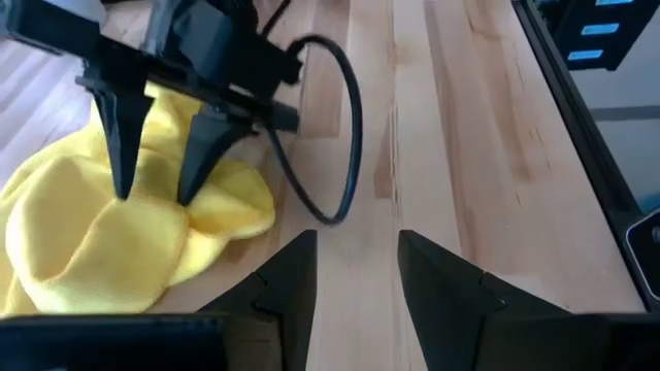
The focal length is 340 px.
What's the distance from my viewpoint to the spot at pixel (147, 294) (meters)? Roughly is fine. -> 0.21
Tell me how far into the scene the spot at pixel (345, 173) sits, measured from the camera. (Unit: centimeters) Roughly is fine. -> 27
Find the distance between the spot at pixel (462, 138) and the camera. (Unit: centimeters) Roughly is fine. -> 27
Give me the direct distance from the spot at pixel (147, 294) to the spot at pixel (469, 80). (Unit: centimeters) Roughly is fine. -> 32
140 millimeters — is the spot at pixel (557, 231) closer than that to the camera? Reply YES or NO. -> NO.
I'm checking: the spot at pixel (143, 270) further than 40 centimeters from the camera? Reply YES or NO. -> NO.
